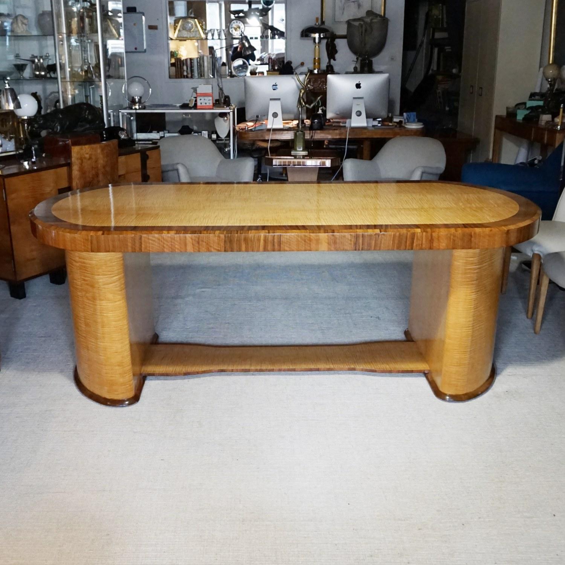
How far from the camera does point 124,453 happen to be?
90.0 inches

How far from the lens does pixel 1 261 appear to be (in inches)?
150

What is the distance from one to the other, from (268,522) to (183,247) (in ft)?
3.03

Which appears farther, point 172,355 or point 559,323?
point 559,323

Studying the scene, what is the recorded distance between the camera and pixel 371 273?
417cm

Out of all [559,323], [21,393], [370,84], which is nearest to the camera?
[21,393]

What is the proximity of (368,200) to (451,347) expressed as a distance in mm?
693

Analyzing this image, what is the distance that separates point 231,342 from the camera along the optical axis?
316cm

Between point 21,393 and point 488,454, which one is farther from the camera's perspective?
point 21,393

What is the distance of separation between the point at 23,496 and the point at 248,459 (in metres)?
0.72

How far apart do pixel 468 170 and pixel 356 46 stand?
430 centimetres

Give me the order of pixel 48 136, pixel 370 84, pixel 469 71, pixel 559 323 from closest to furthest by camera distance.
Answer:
pixel 559 323, pixel 48 136, pixel 370 84, pixel 469 71

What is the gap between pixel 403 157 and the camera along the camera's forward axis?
15.2 feet

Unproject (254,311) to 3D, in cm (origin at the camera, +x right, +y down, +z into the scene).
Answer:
(-15, 16, 356)

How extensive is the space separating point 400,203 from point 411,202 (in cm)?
5

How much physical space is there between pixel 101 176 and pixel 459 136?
4858 millimetres

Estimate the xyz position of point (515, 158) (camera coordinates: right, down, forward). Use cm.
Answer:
(231, -124, 657)

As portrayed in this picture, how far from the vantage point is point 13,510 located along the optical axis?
6.57 ft

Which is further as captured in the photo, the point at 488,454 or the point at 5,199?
the point at 5,199

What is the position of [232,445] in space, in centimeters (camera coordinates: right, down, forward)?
(-18, 58, 235)

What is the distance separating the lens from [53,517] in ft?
6.47

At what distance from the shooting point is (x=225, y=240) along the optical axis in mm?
2230

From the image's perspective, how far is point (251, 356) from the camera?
2.88m
